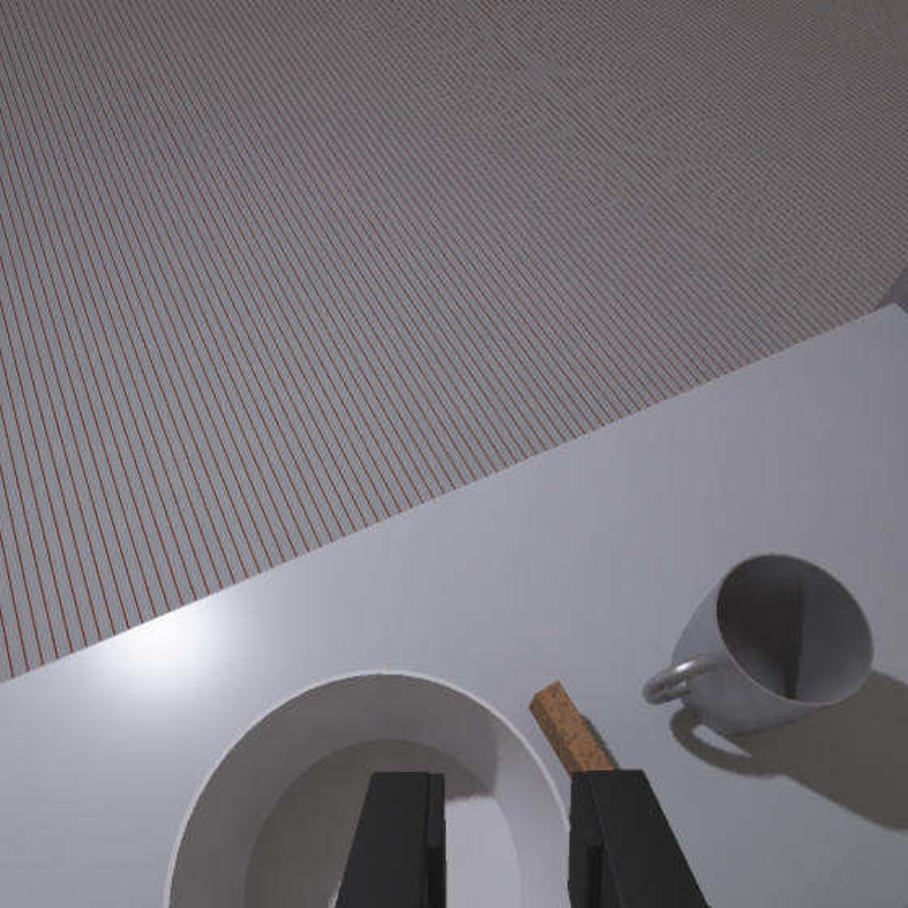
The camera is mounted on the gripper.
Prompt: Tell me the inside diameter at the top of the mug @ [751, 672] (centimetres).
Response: 8 cm.

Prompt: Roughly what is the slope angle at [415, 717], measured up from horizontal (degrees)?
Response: 80°.

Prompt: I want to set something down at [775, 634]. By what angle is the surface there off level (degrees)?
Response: 84°.

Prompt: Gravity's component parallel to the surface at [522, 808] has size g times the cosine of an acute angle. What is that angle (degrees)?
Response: 11°.

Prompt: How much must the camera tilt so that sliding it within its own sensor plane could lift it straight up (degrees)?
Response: 57°.

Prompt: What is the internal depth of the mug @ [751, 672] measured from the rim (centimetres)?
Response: 9 cm.

